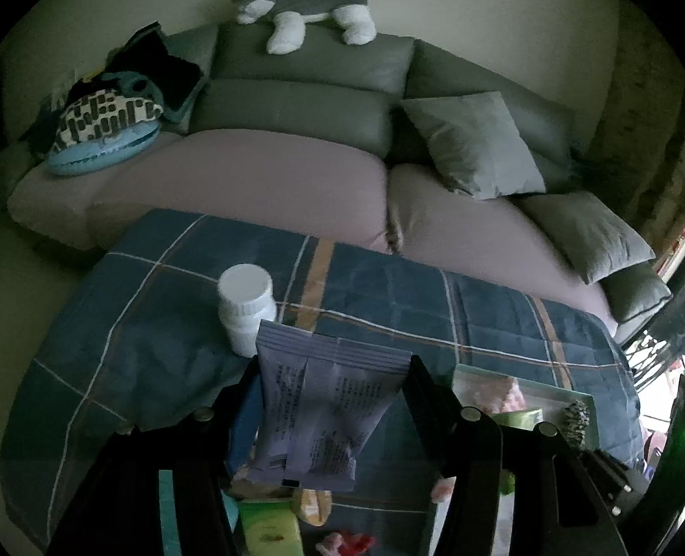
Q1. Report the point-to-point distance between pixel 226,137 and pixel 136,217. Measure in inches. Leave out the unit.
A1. 17.2

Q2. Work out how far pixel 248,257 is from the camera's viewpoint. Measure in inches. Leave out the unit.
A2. 15.5

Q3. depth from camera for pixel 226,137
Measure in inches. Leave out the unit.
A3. 30.0

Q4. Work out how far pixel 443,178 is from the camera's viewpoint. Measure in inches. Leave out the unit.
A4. 29.8

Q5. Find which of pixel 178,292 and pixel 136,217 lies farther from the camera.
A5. pixel 136,217

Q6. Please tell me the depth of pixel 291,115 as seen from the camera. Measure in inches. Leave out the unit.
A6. 32.2

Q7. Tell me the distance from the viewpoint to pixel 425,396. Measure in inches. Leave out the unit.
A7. 3.4

